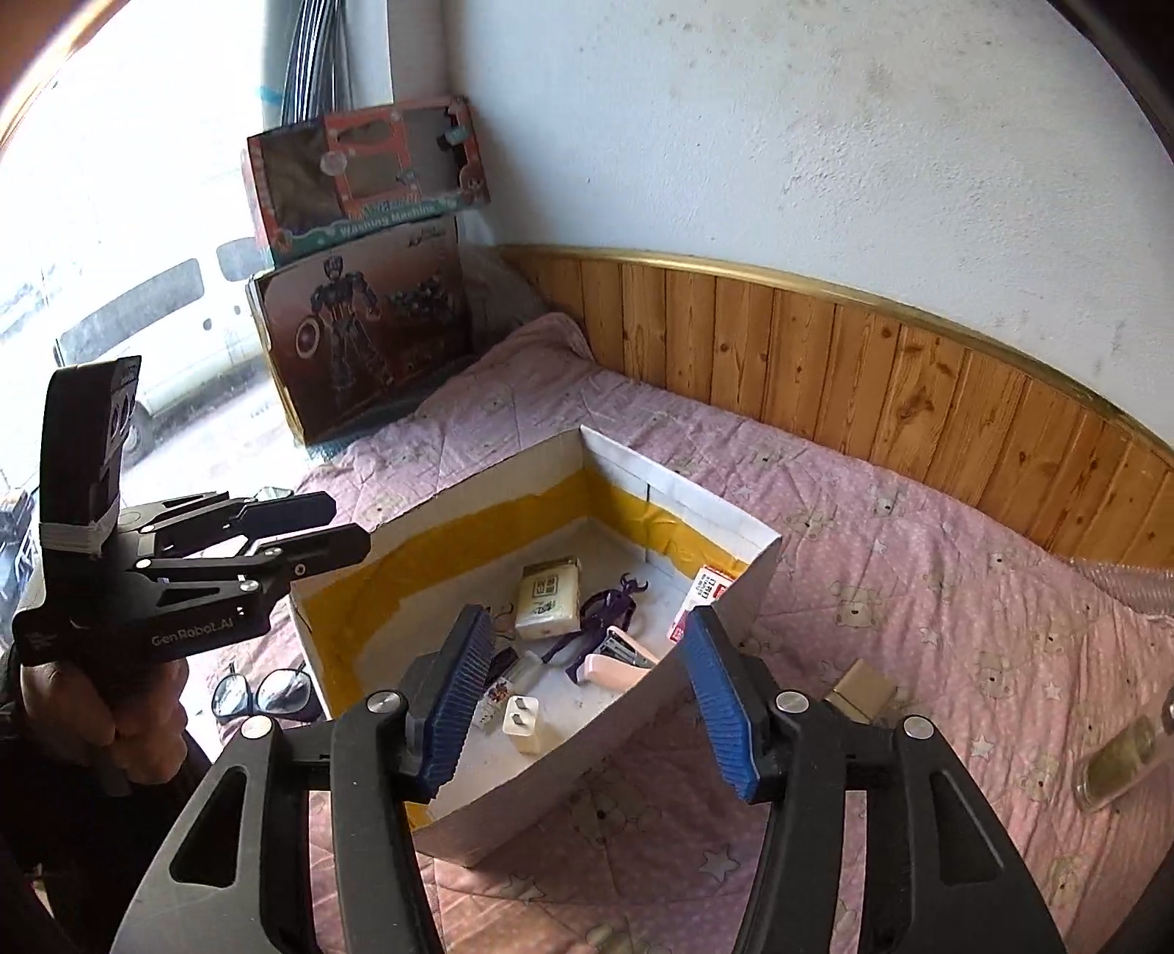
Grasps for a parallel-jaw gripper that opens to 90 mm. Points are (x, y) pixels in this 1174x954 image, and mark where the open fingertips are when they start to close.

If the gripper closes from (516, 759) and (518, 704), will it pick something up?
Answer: No

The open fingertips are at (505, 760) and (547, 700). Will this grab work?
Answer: Yes

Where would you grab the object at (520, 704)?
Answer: [[498, 727], [558, 732]]

